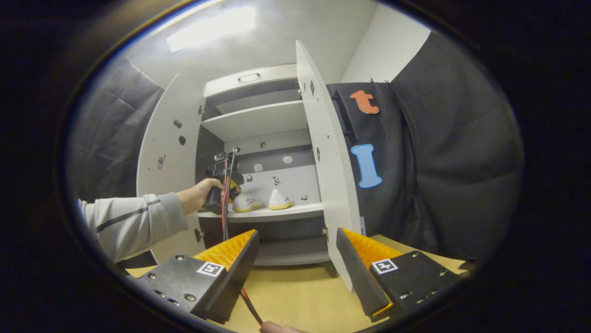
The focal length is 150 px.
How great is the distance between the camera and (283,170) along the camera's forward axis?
795mm

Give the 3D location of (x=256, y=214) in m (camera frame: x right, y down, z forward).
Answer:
(-0.131, 0.162, 0.447)

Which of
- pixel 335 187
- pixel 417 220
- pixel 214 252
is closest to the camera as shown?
pixel 214 252

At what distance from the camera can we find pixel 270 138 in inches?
33.07

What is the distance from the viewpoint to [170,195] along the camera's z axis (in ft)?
0.786

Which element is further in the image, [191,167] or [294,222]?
[294,222]

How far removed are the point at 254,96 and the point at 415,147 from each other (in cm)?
115.1

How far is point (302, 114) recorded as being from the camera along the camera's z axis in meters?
0.676

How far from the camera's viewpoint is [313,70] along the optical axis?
26.7 cm

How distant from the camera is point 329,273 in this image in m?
0.423

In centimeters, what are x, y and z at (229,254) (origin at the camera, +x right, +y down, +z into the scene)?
(-5.3, 7.5, 9.0)

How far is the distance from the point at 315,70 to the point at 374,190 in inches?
35.10

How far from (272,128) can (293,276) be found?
81.7cm

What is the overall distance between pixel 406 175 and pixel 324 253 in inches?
34.62

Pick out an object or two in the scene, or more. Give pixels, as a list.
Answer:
- wooden floor (295, 295)

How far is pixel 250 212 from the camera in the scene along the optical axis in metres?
0.449

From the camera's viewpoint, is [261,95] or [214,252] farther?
[261,95]

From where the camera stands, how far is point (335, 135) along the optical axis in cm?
21.8
